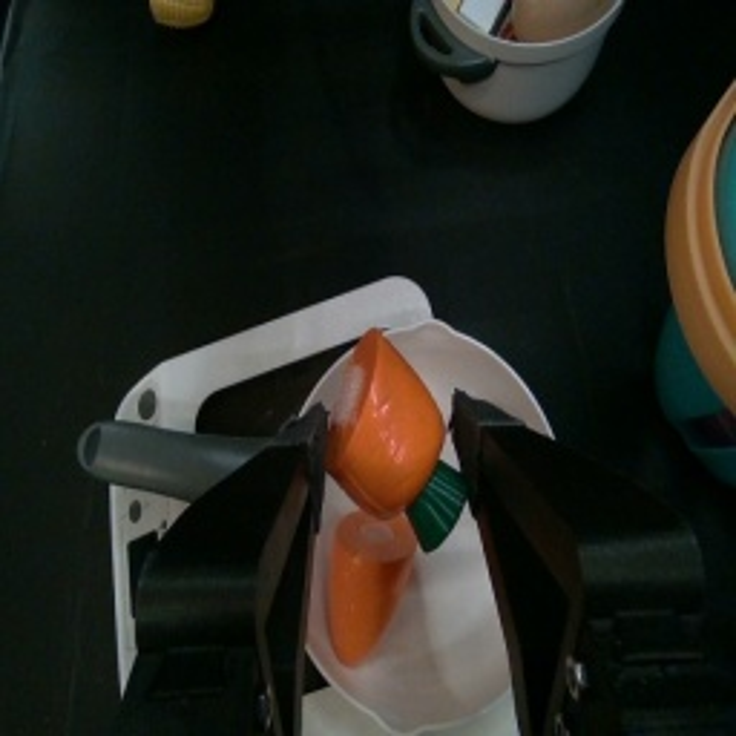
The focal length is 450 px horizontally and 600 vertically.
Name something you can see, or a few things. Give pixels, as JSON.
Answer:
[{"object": "white cup", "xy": [521, 44]}, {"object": "small white plate", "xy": [513, 380]}]

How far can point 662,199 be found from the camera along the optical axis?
0.314 meters
